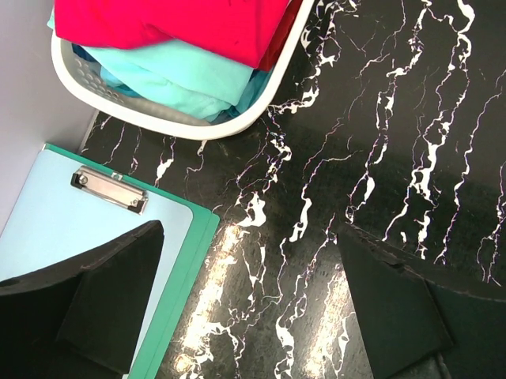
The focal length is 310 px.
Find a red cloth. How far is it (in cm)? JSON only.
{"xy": [236, 29], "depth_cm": 23.8}
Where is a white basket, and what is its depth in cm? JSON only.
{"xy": [141, 112], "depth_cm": 31.6}
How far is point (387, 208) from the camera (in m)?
0.338
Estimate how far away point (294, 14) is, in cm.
28.0
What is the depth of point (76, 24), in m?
0.262
